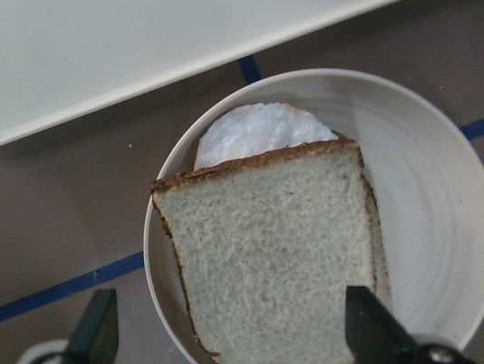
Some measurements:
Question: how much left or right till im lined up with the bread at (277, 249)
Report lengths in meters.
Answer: 0.030 meters to the right

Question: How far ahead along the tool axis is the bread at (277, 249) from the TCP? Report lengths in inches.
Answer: approximately 2.4 inches

